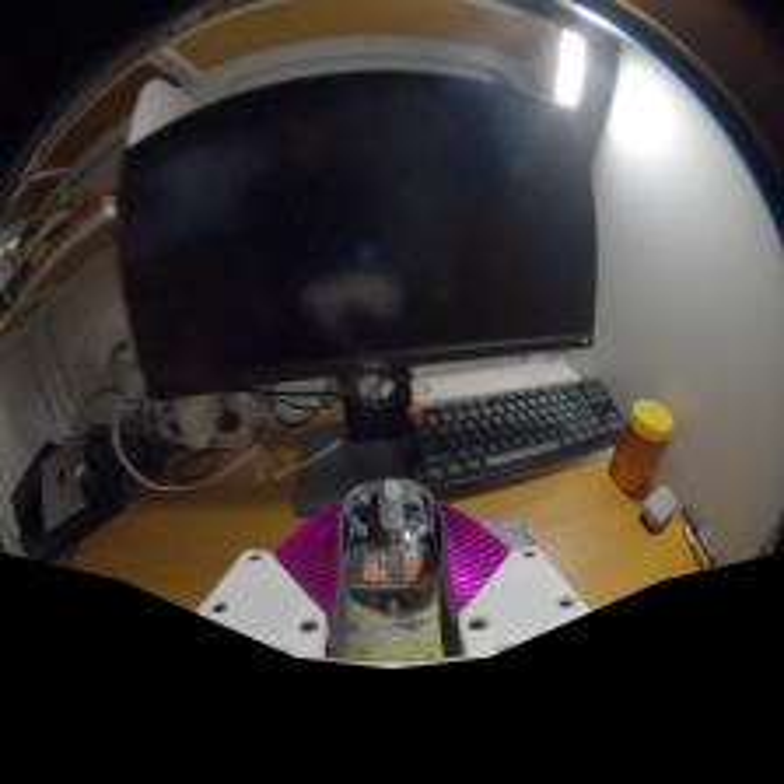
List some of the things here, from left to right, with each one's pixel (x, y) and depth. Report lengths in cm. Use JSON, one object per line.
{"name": "black computer monitor", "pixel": [313, 225], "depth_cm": 23.5}
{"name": "black keyboard", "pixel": [530, 432], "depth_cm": 39.7}

